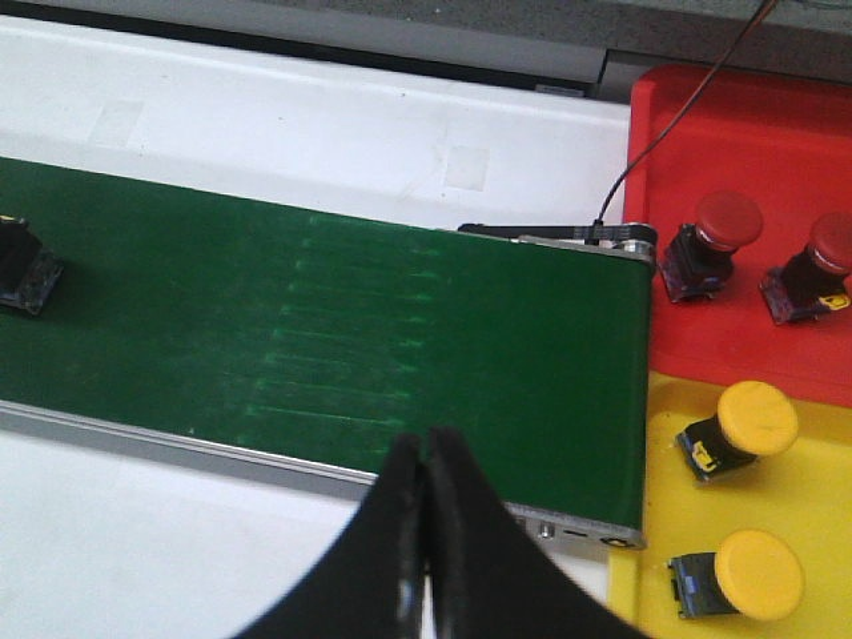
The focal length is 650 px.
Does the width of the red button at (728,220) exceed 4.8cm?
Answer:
no
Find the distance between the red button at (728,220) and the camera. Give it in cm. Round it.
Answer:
approx. 37cm
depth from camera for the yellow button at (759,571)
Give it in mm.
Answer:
approx. 285mm
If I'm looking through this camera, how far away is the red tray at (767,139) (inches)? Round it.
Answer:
approx. 20in
